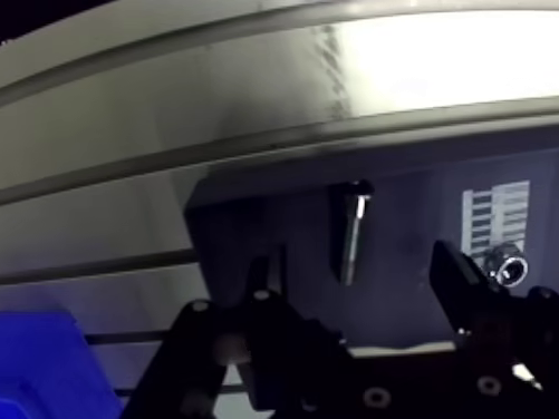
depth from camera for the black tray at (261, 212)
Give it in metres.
0.189 m
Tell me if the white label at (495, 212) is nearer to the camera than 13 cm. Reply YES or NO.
NO
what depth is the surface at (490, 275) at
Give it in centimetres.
19.3 cm
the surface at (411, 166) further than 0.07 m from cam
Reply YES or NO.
YES
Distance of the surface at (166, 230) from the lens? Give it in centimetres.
19.9 cm
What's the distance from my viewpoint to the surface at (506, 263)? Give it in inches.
7.3 in
